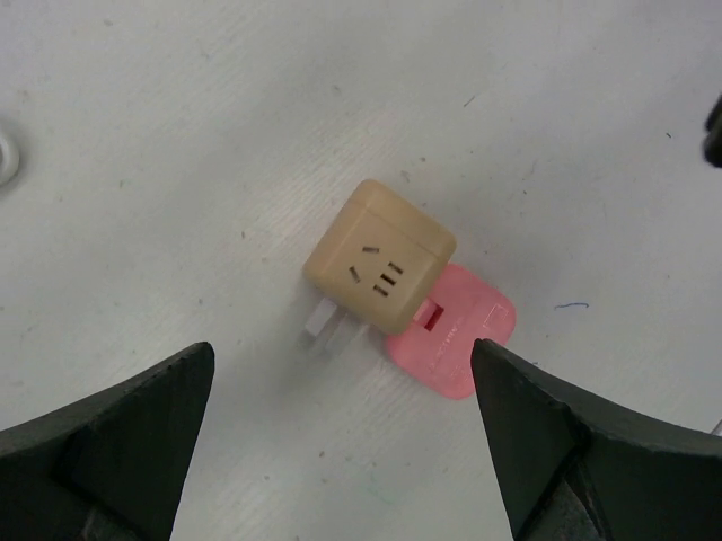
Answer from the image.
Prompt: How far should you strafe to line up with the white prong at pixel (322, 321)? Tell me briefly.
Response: Around 1.8 centimeters left.

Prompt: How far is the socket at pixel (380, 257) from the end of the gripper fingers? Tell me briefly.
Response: About 6.6 centimeters straight-line.

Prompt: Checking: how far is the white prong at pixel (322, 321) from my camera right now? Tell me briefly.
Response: I'd estimate 25.5 centimeters.

